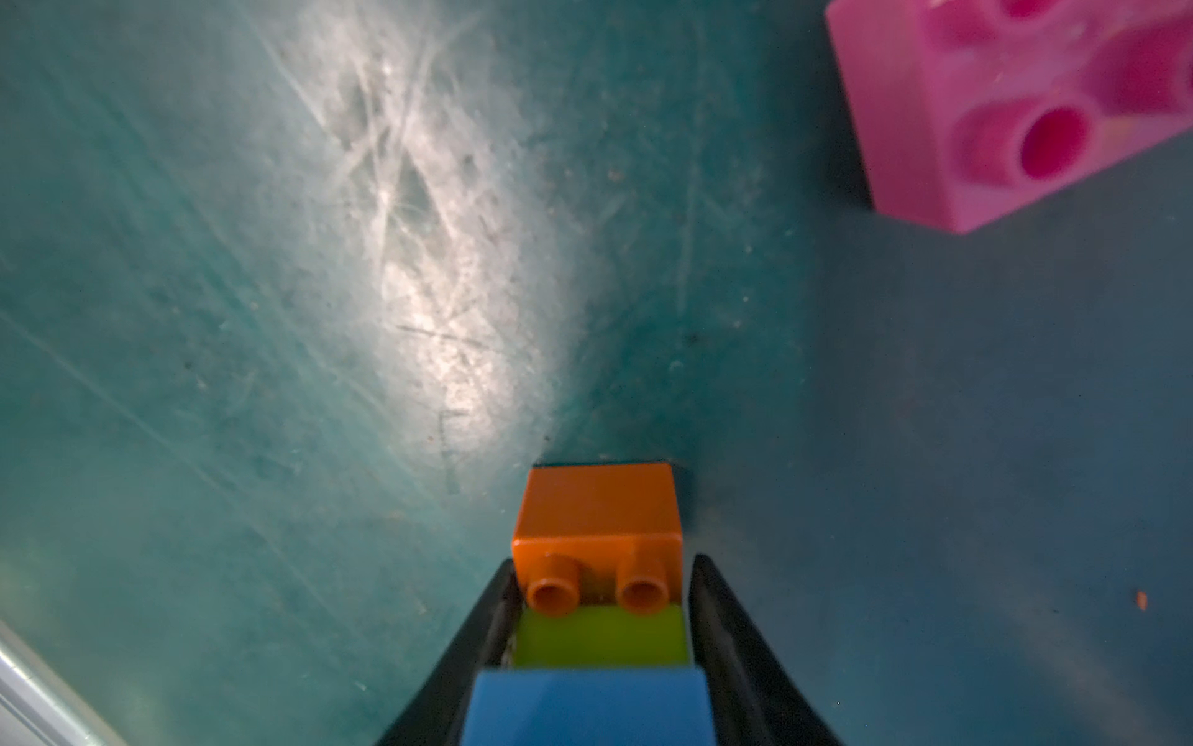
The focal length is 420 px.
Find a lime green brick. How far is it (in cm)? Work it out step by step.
Location: (601, 641)
Opposite edges: (514, 639), (685, 634)
Size in the image = √((685 − 514)² + (639 − 634)²) = 171 px
Real size ≈ 3.1 cm
Distance from the camera = focal length × real size / size in the image = 420 × 3.1 / 171 = 7.6 cm
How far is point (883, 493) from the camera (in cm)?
9.4
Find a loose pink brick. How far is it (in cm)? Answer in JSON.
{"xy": [1008, 116], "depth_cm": 4.9}
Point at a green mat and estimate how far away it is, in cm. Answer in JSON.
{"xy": [194, 324], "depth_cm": 8.4}
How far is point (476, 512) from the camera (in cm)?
9.9
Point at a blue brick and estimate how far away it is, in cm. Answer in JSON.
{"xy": [588, 707], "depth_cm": 5.8}
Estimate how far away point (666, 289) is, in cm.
7.8
